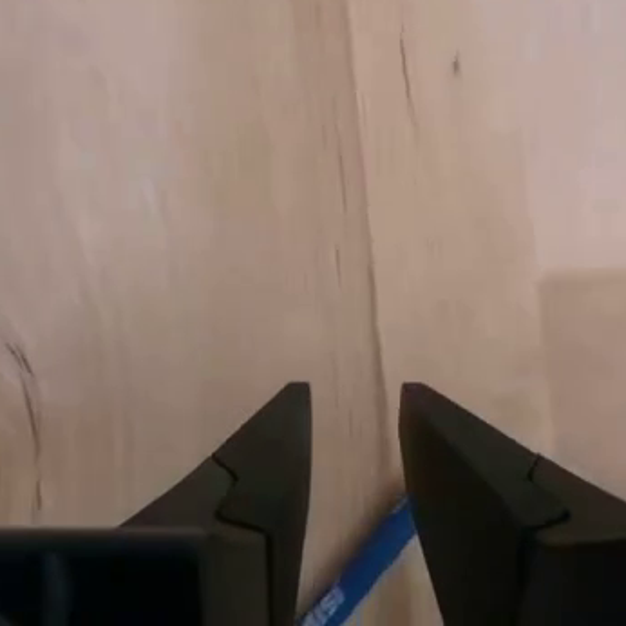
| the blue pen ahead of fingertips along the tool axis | 14 mm |
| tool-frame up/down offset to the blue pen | 43 mm down |
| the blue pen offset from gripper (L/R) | 8 mm to the right |
